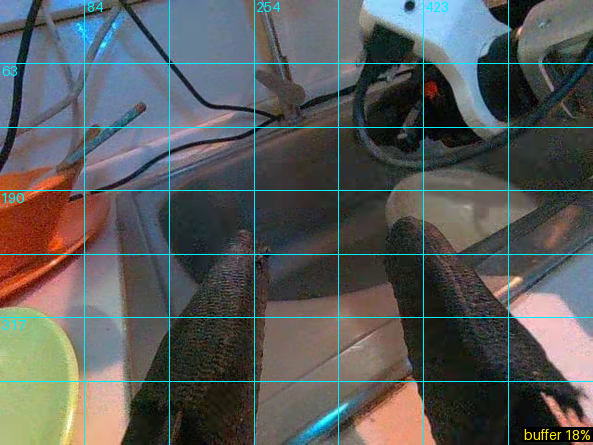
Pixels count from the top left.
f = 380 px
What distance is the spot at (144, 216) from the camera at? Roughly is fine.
36 cm.
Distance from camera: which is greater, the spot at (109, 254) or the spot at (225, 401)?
The spot at (109, 254).
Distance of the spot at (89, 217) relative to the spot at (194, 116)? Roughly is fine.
23 cm.
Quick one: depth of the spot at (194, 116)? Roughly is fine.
52 cm.
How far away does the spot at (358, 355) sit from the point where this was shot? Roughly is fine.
13 cm.
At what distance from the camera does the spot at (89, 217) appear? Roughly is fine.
35 cm.
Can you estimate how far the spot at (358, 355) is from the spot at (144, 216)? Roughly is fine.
29 cm.
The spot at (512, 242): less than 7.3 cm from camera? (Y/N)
N.
